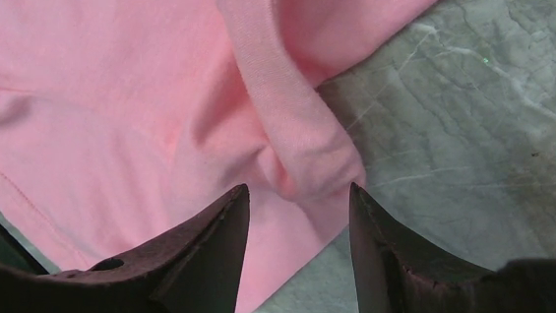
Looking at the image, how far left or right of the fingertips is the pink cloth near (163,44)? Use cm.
left by 5.7
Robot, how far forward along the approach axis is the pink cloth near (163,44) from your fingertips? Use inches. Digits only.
2.2
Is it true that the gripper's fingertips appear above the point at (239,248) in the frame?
yes
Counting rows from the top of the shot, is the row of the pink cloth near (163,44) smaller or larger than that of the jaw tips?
smaller
